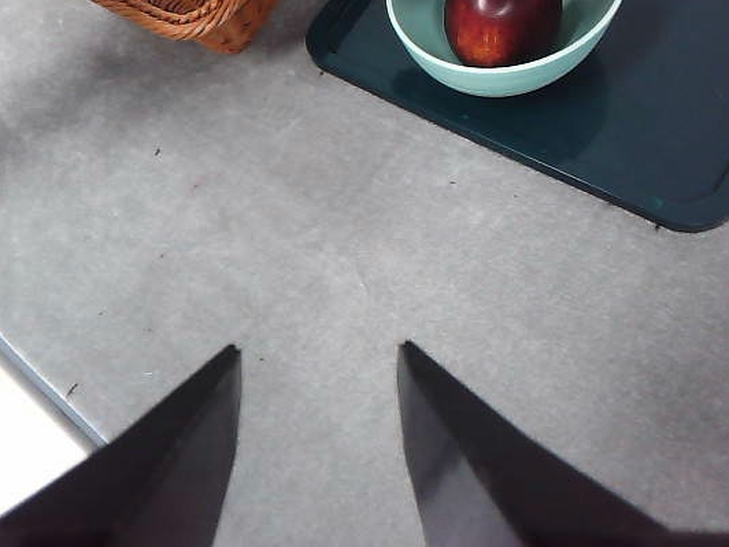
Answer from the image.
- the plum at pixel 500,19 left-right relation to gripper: right
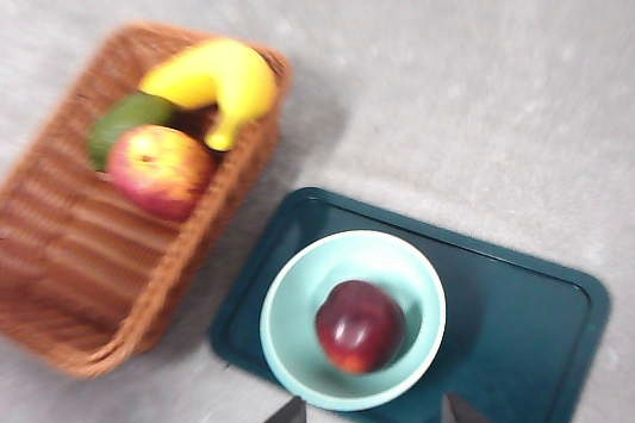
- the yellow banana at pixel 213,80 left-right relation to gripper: left
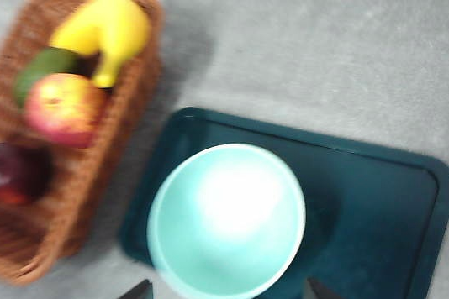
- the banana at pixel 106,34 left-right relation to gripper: left
